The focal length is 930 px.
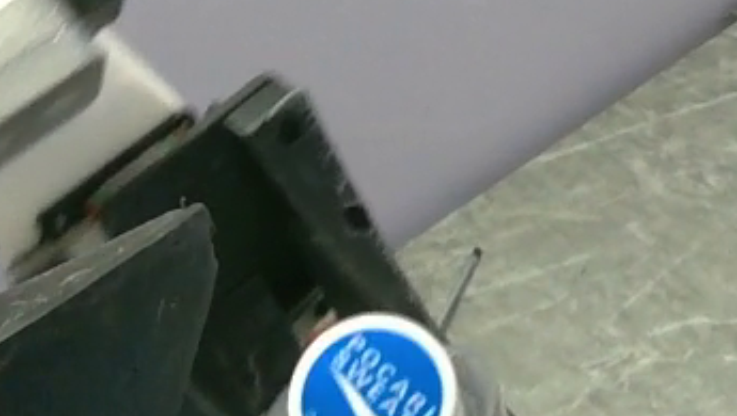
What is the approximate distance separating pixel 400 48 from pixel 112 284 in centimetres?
66.4

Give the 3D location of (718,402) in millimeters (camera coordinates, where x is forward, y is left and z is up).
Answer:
(629, -243, -135)

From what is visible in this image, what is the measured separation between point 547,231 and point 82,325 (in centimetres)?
70.4

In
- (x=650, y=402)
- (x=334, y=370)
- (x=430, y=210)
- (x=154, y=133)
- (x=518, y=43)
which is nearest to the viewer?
(x=334, y=370)

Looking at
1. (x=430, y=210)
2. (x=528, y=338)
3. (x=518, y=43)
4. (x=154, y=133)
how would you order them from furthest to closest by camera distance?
1. (x=430, y=210)
2. (x=518, y=43)
3. (x=528, y=338)
4. (x=154, y=133)

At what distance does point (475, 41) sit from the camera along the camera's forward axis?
792 millimetres

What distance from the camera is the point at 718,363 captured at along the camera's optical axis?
0.647 meters

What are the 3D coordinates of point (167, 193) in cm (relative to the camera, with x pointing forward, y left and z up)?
(25.2, 5.1, 0.5)

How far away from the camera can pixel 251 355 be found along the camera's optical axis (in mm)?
293

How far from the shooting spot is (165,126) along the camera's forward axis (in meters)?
0.256

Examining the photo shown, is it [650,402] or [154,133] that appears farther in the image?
[650,402]

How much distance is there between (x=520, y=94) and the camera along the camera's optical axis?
0.840 metres

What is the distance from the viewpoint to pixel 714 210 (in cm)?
73.0

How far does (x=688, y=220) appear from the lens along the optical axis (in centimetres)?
73.5

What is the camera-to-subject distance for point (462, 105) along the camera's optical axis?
0.825m

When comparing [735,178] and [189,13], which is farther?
[735,178]

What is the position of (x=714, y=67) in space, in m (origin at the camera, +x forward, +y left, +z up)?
(0.830, -0.326, 0.132)

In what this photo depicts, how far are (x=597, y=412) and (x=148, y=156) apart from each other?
0.498m

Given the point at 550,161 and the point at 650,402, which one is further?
the point at 550,161

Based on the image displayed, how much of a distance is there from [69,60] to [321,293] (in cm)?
11.4

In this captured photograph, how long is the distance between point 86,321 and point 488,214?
2.407ft

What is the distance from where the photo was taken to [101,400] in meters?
0.120

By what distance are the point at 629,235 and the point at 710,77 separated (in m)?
0.193
